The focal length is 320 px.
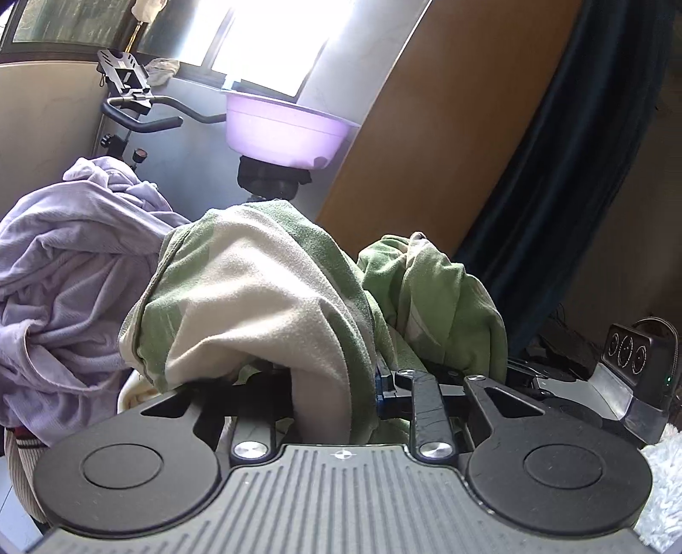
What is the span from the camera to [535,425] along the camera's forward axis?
0.064m

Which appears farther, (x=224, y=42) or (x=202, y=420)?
(x=224, y=42)

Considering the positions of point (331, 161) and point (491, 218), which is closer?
point (491, 218)

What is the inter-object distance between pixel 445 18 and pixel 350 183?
1.387 ft

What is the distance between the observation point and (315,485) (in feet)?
0.178

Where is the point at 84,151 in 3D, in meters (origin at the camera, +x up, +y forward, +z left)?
(0.592, 1.001, 1.188)

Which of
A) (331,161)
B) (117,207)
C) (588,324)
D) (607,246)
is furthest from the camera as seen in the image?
(588,324)

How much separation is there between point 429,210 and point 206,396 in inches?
25.18

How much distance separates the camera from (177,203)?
49.26 inches

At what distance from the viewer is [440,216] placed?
0.657m

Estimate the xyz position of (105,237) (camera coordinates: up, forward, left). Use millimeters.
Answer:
(59, 350, 332)

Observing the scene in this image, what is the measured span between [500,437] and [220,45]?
1587 millimetres

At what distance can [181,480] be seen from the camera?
49 millimetres

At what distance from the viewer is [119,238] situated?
1.197 feet

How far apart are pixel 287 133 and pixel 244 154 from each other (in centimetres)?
16.1

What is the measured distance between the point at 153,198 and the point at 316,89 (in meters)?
0.885

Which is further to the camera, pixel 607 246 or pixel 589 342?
pixel 589 342

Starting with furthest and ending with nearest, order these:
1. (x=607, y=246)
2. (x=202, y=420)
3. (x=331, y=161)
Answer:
(x=607, y=246) → (x=331, y=161) → (x=202, y=420)

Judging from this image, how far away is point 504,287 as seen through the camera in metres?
0.609

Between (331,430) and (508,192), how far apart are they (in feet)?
2.127

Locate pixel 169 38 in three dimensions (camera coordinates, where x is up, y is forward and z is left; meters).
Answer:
(1.152, 1.009, 0.829)

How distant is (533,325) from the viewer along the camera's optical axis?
0.576m

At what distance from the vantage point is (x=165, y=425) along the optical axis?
0.066m
